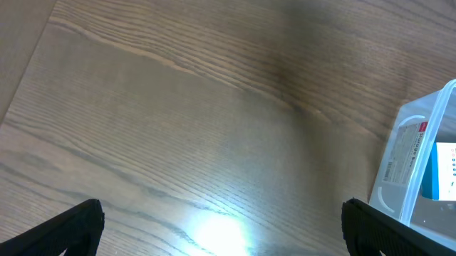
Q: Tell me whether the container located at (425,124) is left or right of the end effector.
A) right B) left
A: A
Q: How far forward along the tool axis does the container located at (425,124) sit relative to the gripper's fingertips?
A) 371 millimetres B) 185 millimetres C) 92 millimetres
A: B
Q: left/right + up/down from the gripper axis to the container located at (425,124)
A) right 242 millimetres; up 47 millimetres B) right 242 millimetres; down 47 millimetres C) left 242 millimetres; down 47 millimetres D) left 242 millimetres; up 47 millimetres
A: B
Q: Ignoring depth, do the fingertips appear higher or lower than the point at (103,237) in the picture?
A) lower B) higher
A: B
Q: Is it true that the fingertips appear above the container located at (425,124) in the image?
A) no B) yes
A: A
